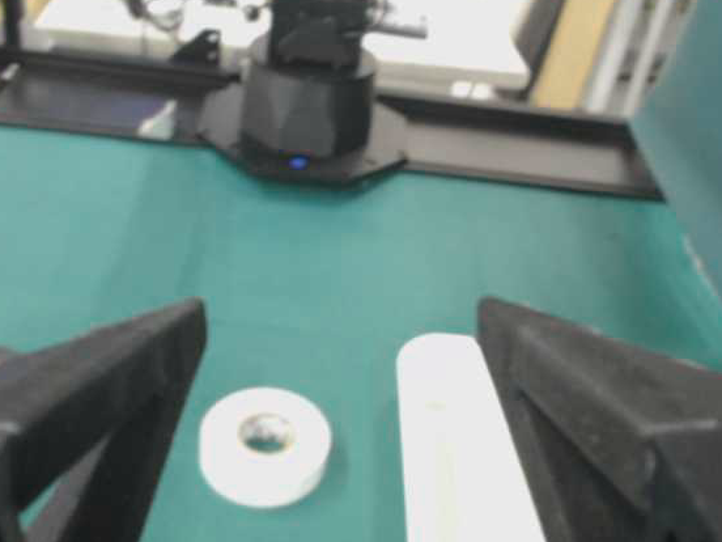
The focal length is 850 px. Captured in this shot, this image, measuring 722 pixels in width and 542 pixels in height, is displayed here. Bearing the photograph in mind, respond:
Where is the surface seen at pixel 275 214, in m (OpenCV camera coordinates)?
(-0.072, -0.048, 0.713)

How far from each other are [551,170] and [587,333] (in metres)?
0.73

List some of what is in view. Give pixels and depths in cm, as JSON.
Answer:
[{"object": "white roll", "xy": [264, 447], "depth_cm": 50.2}]

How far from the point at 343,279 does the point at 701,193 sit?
0.33 m

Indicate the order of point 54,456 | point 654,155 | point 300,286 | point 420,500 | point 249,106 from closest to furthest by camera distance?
point 54,456
point 420,500
point 300,286
point 249,106
point 654,155

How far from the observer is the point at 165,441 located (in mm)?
143

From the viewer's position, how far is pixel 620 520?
0.382ft

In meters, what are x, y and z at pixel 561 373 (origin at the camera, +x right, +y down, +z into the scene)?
(0.029, 0.015, 0.123)

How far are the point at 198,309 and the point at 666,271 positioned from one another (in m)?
0.65

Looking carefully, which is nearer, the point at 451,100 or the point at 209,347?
the point at 209,347

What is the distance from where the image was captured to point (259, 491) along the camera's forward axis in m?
0.46

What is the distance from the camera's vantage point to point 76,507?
120mm

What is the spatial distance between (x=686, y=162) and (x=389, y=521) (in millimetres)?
477

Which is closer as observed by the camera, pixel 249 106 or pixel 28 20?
pixel 249 106

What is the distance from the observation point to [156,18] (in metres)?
1.08

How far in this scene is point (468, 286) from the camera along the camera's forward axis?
669mm

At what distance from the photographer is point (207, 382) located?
539 millimetres

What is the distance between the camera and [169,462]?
482 millimetres
